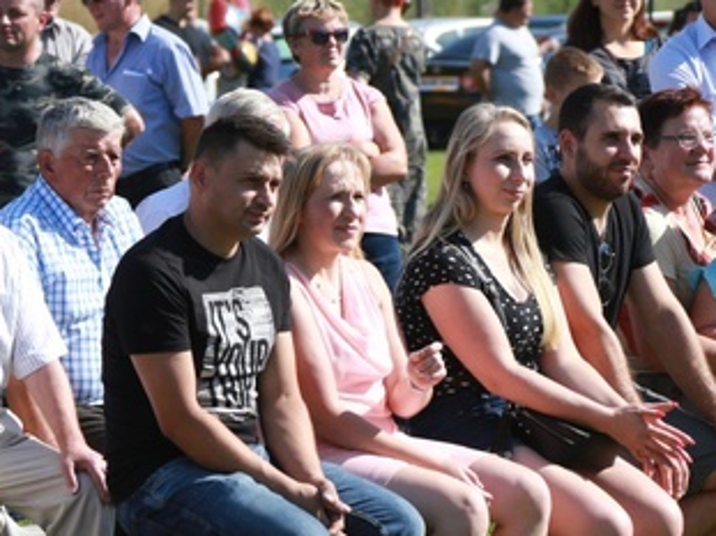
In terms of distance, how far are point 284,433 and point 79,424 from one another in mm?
1001

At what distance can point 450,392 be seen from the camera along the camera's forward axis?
6688mm

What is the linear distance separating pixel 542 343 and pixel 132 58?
11.9 ft

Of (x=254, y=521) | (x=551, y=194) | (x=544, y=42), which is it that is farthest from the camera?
(x=544, y=42)

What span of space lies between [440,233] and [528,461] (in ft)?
2.21

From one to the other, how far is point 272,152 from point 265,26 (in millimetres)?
17662

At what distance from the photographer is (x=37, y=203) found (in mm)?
7221

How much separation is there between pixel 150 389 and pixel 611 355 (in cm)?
150

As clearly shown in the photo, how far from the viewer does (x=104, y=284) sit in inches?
285

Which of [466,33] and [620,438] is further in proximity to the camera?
[466,33]

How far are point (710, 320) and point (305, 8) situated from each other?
2.93 meters

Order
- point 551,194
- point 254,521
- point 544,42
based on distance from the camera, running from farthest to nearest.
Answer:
1. point 544,42
2. point 551,194
3. point 254,521

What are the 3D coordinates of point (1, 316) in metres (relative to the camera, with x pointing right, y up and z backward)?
(-0.98, -0.13, -6.52)

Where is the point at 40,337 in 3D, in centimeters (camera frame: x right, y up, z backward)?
(-88, -19, -660)

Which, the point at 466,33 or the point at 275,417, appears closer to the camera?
the point at 275,417

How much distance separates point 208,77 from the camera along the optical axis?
71.4 feet

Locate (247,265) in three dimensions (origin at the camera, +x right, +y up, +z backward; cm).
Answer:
(-28, 1, -610)

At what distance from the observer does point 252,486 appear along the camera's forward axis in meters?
5.93

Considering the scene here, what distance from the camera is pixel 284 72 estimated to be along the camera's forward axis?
979 inches

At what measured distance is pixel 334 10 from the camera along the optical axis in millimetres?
9606

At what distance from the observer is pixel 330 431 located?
6.37 m

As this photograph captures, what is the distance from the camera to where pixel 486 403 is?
6.67 meters

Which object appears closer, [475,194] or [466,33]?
[475,194]
